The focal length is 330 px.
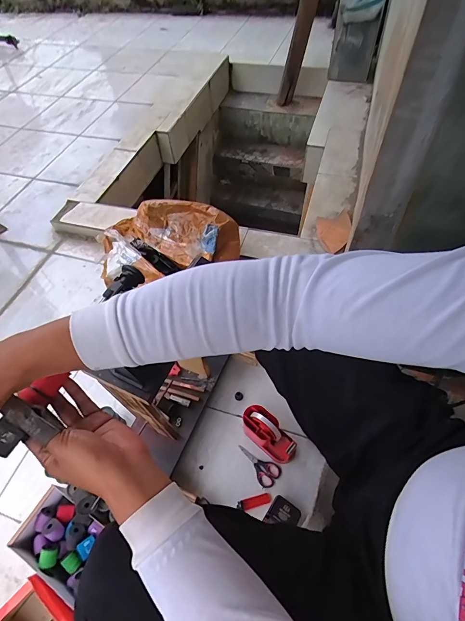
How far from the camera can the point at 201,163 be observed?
2212 millimetres

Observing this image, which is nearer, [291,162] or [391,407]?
[391,407]

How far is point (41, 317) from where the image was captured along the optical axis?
3.809 feet

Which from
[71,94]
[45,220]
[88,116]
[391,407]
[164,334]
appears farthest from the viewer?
[71,94]

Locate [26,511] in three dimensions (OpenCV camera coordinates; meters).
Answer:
(-0.506, 0.493, 0.815)

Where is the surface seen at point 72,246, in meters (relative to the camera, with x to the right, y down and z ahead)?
(-0.650, -0.259, 1.349)

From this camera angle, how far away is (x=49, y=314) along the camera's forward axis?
1.17 meters

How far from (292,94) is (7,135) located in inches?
71.06

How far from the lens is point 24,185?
5.291ft

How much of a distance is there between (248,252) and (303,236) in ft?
0.71

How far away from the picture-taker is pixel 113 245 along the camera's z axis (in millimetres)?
1101

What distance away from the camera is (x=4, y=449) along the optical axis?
0.36m

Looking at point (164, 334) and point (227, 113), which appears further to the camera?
point (227, 113)

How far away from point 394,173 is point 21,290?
1246mm

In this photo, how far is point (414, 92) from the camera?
1.779 ft

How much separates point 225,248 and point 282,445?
0.61 meters

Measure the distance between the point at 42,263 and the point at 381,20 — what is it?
2.08 m

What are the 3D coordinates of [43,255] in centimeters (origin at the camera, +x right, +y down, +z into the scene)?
(-75.8, -22.1, 133.2)

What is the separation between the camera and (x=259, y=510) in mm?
780

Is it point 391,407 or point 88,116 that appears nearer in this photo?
point 391,407

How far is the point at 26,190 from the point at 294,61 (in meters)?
1.74

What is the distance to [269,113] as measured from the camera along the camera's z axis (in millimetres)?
2291

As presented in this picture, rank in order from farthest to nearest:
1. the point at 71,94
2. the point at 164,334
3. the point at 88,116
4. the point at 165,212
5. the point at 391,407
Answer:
1. the point at 71,94
2. the point at 88,116
3. the point at 165,212
4. the point at 391,407
5. the point at 164,334
